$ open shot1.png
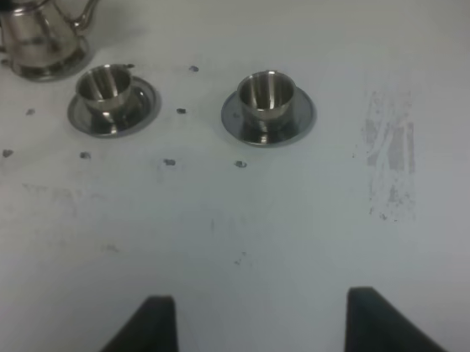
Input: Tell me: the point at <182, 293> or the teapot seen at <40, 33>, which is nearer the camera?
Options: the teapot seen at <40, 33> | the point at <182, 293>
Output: the point at <182, 293>
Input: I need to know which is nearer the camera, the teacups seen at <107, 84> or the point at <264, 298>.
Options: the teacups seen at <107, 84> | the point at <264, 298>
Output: the point at <264, 298>
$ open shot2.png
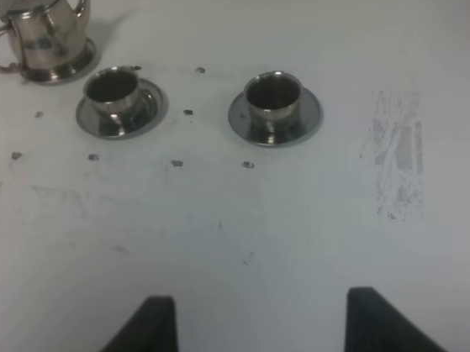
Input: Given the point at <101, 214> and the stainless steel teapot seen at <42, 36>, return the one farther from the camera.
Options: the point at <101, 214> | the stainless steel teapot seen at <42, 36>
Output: the stainless steel teapot seen at <42, 36>
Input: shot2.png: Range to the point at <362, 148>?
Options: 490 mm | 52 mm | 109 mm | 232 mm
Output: 490 mm
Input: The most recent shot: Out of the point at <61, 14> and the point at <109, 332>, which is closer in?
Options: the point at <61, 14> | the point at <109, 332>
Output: the point at <109, 332>
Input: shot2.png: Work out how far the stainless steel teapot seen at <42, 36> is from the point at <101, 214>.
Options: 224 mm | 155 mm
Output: 224 mm
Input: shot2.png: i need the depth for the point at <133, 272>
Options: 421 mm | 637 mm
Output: 421 mm
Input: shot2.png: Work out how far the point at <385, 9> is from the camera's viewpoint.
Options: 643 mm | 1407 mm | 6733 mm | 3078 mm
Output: 643 mm
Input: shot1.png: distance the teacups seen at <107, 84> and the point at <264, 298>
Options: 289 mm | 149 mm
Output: 289 mm
